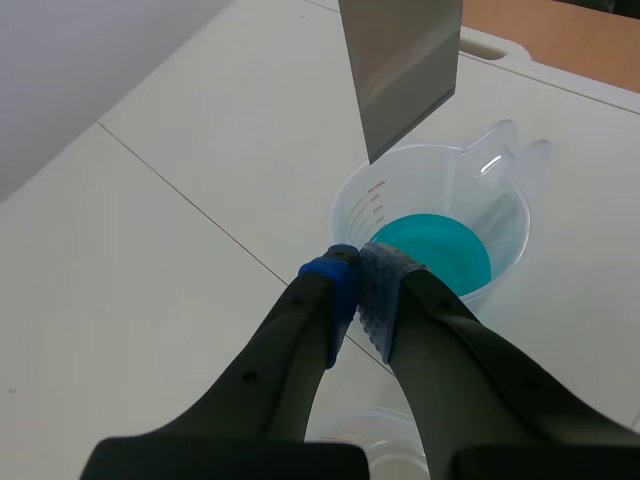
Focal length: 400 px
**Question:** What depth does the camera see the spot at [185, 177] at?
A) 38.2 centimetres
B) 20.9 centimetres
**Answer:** A)

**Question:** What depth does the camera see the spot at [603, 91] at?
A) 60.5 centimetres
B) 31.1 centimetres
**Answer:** B)

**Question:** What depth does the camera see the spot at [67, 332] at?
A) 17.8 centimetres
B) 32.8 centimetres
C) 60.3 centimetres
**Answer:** B)

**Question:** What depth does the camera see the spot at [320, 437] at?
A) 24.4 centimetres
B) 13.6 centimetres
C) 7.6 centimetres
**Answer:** A)

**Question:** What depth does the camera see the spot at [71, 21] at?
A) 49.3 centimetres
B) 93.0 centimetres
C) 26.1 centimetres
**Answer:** A)

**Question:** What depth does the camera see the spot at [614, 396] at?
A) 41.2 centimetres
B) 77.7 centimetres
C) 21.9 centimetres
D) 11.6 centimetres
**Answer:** C)

